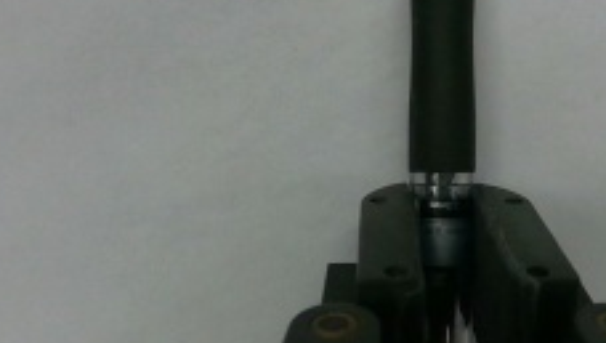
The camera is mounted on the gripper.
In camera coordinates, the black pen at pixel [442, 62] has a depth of 88 millimetres.
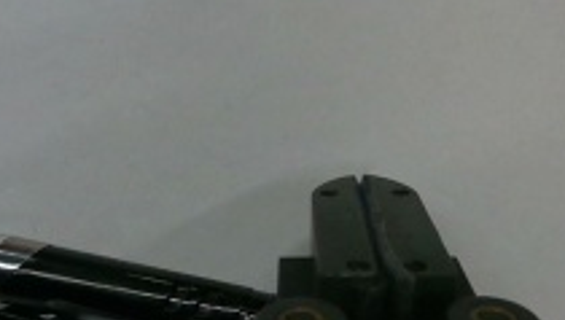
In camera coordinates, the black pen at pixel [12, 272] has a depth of 107 millimetres.
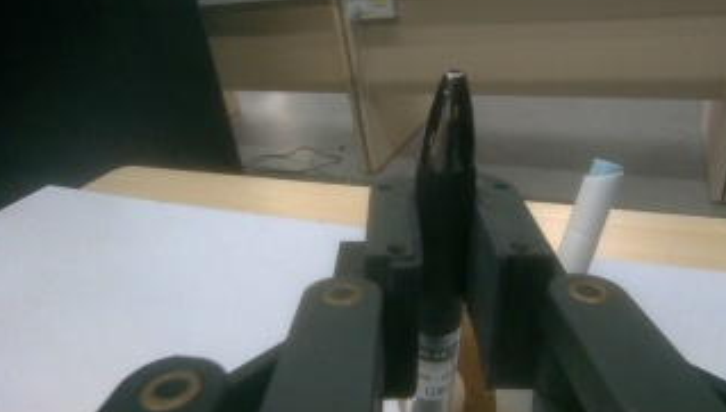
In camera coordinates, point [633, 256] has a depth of 358 millimetres.
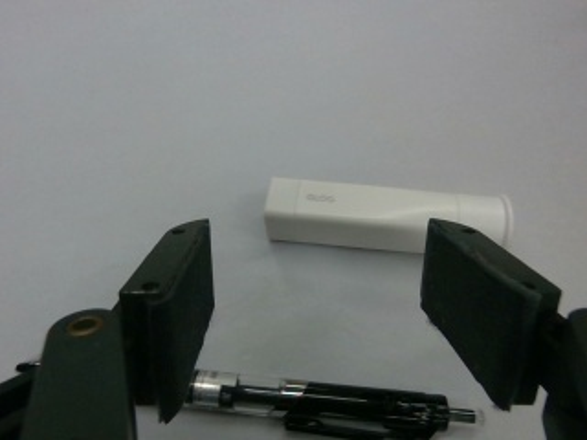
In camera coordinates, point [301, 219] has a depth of 152 millimetres.
